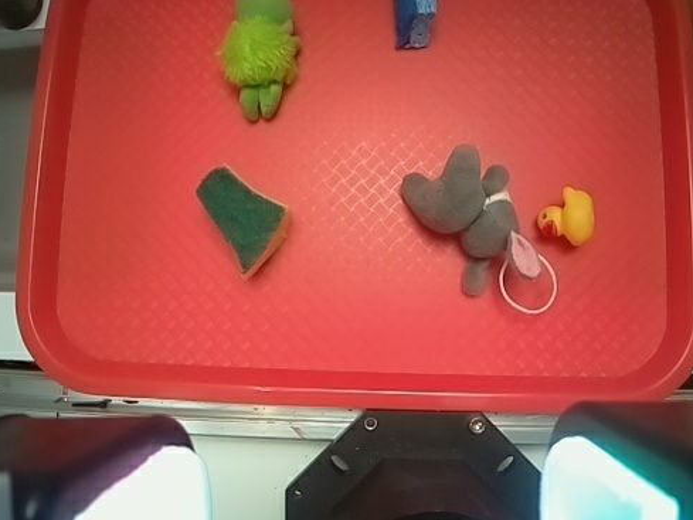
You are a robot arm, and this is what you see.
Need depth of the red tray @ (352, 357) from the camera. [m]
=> Around 0.282 metres.
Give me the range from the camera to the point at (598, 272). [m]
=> 0.279 metres, roughly.
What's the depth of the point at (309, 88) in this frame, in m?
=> 0.301 metres.
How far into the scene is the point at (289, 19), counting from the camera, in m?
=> 0.283 metres.
